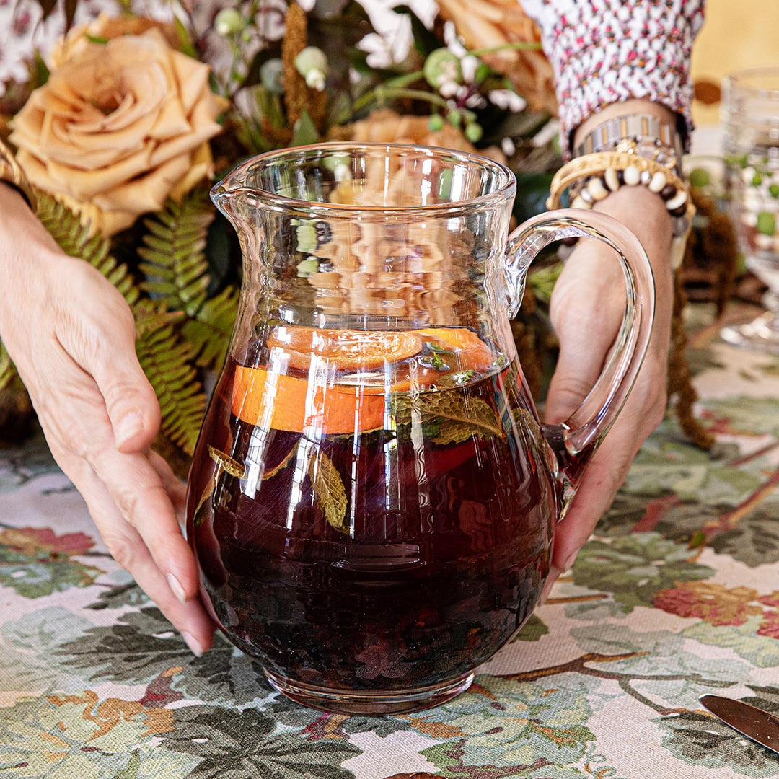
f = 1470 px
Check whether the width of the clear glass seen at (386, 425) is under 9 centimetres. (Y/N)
N.

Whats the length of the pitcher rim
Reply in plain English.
The longest measurement of the pitcher rim is around 11.6 centimetres.

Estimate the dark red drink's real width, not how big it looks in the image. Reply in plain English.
The width across the dark red drink works out to 14.1 centimetres.

